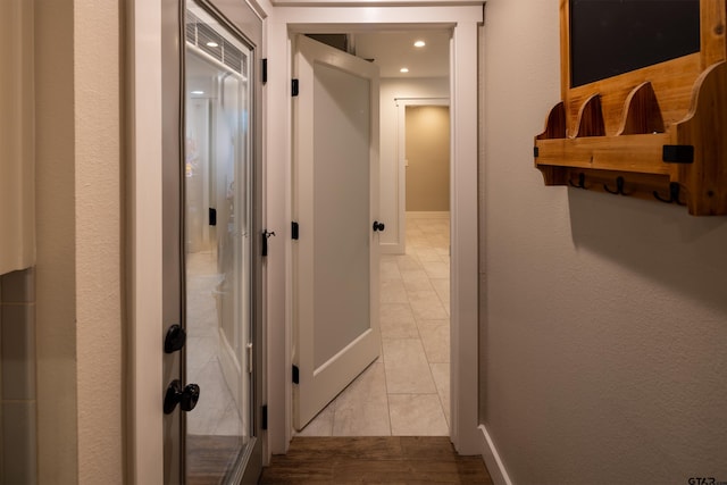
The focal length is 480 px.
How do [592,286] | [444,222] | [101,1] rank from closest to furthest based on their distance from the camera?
[101,1] < [592,286] < [444,222]

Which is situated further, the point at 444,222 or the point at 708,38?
the point at 444,222

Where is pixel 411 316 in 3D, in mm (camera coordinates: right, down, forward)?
(481, 735, 4801)

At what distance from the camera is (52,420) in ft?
2.76

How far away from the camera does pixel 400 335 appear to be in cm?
425

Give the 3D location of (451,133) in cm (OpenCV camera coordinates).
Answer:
(43, -54, 238)

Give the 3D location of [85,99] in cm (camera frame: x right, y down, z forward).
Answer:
(-48, -25, 84)

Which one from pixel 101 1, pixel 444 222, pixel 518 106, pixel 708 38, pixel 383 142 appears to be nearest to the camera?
pixel 708 38

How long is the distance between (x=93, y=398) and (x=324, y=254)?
192 cm

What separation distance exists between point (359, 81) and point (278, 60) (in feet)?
3.13

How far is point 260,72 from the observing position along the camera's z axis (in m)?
2.12

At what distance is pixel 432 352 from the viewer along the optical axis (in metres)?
3.85

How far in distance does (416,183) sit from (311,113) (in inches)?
353

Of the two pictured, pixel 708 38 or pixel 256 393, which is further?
pixel 256 393

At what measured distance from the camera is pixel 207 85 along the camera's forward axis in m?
1.53

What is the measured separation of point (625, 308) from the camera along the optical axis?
1.09 metres

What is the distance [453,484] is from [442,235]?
776 cm

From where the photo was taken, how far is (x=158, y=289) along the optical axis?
1.08m

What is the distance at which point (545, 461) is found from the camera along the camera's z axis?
161 centimetres

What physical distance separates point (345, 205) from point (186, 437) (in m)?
1.87

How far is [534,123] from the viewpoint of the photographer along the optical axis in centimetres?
167

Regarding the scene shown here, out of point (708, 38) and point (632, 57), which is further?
point (632, 57)

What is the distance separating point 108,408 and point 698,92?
1.15 m
